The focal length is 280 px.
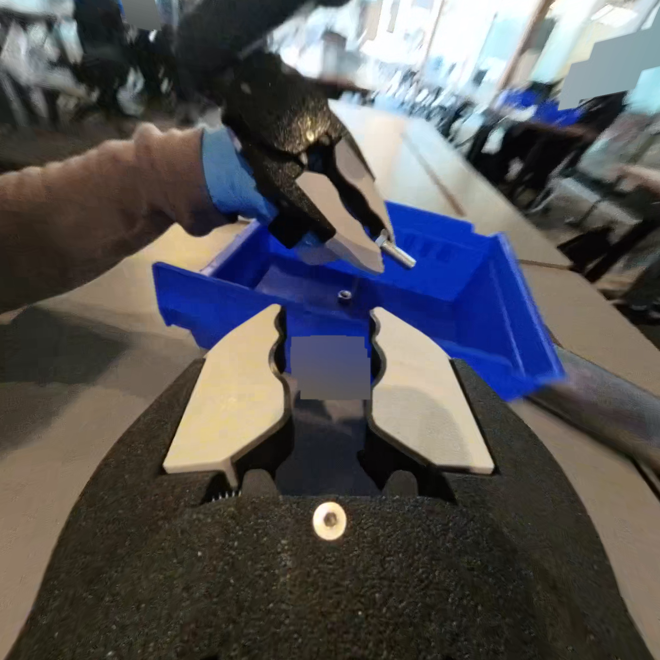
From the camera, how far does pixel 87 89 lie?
2501 mm

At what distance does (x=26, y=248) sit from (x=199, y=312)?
128 mm

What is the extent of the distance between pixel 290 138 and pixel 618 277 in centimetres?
323.0

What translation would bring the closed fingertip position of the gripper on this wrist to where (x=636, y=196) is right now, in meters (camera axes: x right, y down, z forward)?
(1.543, -0.661, 1.249)

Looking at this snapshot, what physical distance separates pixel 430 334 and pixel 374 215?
17.2 cm

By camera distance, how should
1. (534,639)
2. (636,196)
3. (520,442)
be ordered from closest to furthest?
(534,639)
(520,442)
(636,196)

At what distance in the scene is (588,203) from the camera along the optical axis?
3.60 metres

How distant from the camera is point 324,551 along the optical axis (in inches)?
1.76

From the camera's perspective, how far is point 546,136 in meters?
2.36

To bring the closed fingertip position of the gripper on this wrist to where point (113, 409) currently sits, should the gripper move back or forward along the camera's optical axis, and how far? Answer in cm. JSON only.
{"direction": "forward", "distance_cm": 7.4}

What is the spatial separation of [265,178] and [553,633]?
0.628 ft

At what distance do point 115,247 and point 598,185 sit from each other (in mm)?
5802

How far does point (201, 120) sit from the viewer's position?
3.11 m

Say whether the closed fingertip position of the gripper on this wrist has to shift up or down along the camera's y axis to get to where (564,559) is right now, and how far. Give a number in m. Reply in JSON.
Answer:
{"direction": "down", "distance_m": 0.049}

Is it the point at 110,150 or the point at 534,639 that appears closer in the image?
the point at 534,639

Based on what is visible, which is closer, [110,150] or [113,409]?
[110,150]

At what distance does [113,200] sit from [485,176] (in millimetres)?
4158

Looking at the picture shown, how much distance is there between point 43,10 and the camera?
6.521ft

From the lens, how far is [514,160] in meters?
2.90

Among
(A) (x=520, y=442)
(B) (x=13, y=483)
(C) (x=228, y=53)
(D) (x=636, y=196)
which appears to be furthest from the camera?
(D) (x=636, y=196)

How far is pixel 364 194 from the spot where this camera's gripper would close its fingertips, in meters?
0.12

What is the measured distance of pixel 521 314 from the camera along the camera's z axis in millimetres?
230

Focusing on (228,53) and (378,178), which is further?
(378,178)

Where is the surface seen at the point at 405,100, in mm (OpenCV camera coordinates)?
(1305, -3957, 4768)

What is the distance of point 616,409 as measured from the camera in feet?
0.90

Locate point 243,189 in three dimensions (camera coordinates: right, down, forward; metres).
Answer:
(-0.059, -0.095, 0.188)

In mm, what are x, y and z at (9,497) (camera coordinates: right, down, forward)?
(-198, 103, 171)
